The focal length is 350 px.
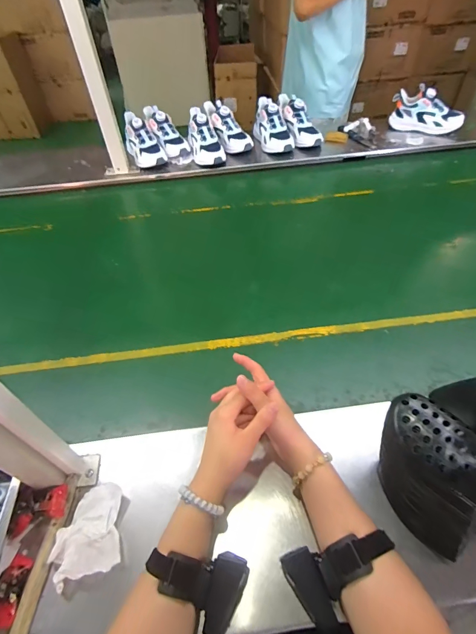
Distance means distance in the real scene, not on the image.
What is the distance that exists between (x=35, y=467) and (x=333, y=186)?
3.461 ft

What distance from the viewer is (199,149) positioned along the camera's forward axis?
1.04m

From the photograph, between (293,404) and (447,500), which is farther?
(293,404)

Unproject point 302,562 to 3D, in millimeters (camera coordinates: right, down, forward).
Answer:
(69, 263, 373)

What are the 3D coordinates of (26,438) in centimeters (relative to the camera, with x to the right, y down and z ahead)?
(-24.1, 13.8, 39.8)

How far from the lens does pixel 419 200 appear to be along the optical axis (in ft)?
3.18

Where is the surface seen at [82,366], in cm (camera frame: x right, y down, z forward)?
(-28.8, 9.2, 64.5)

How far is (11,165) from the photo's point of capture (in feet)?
3.55

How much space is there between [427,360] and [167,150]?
3.000 ft

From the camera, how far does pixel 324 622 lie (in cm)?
34.4

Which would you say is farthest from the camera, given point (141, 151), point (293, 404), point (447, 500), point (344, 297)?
point (141, 151)

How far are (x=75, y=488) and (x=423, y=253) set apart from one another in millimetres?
919

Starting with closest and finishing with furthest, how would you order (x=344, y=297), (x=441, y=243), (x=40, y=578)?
(x=40, y=578), (x=344, y=297), (x=441, y=243)

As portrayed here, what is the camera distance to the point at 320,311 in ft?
2.39

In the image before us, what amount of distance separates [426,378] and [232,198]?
2.664ft

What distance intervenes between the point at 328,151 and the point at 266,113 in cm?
22.7

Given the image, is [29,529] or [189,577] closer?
[189,577]

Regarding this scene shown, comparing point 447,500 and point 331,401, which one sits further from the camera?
point 331,401

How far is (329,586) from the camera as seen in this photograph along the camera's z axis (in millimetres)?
353

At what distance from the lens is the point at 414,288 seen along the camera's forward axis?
772mm

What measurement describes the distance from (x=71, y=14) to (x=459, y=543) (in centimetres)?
115.7

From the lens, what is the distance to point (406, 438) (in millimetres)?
369

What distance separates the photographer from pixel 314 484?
400 millimetres
